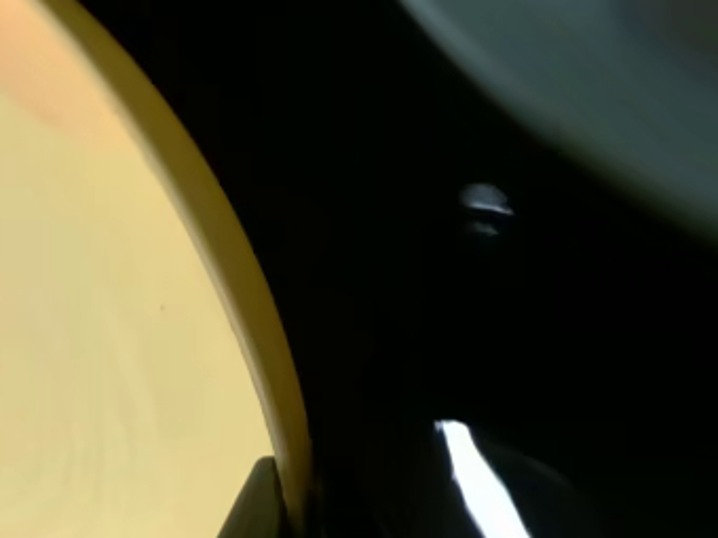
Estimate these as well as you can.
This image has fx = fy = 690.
### In this picture, how far from the camera is point column 687, row 89 in mm? No need to be exact.
About 92 mm

### What's the camera depth reading for point column 26, row 336 in mm? No need to be exact.
About 112 mm

### Depth to point column 621, row 511, please. Measure in mm. No need to be exact.
About 109 mm

### Say the depth of point column 714, row 62. Measure in mm. No need to be exact.
About 90 mm

### what depth is point column 89, row 186 at
Measure in mm. No need to be exact.
About 99 mm

### distance camera point column 596, row 159
Measure in mm. No need to be exact.
About 97 mm

